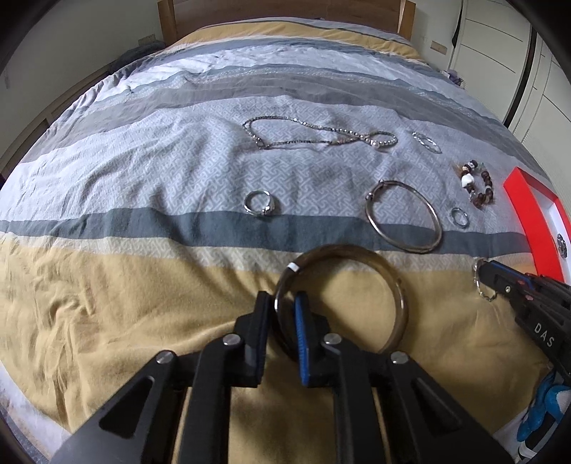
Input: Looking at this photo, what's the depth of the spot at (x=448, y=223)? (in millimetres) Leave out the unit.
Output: 145
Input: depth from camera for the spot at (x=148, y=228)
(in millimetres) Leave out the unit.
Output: 133
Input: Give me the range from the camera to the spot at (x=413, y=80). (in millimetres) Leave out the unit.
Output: 403
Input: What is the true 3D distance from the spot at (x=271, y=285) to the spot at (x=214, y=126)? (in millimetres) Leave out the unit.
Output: 171
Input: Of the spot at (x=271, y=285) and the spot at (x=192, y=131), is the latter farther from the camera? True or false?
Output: true
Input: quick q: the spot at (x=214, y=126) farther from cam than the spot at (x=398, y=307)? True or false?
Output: true
